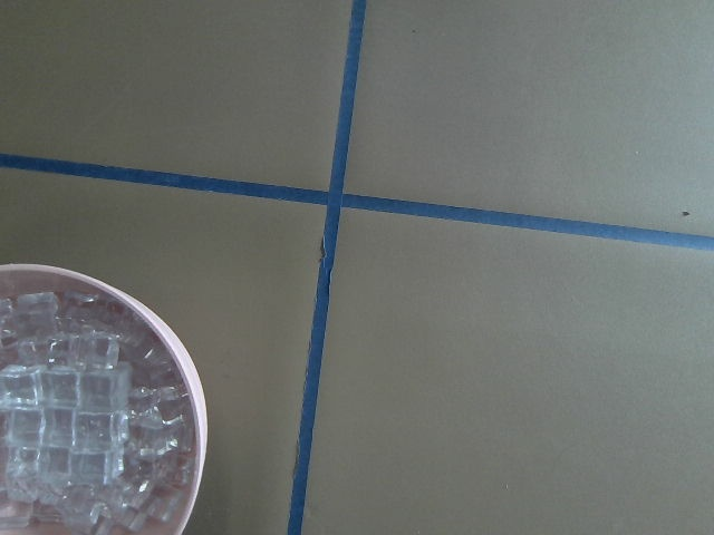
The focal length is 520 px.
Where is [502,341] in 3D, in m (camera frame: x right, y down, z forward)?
(0.107, 0.056, 0.383)

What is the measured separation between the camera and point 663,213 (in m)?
0.386

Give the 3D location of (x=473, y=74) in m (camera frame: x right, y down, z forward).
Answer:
(0.086, -0.144, 0.387)

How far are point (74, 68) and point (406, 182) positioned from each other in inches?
10.35

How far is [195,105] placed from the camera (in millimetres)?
385

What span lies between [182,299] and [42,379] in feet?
0.333

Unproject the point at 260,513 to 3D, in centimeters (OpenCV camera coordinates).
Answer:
(-7.2, 18.2, 37.8)

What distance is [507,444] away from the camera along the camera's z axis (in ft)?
1.251

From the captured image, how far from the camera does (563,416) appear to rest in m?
0.382

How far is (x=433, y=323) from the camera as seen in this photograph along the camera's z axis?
383 millimetres

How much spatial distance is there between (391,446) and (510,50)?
0.309 meters

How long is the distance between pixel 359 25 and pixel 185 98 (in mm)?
141

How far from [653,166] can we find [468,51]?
163 millimetres

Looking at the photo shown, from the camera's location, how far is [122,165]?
0.383m

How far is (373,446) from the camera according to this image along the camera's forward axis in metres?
0.381

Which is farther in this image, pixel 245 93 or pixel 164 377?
pixel 245 93

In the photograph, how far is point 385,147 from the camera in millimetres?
385

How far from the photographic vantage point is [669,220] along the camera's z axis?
0.385 meters

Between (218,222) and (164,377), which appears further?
(218,222)

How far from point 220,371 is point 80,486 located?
0.363 ft
